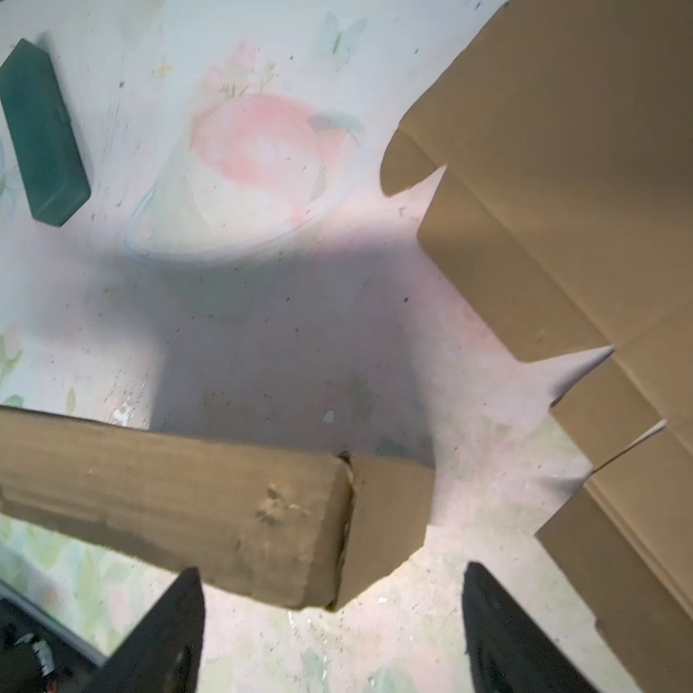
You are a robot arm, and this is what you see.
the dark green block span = 8.0 in
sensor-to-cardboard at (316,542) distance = 5.4 in
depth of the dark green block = 16.9 in
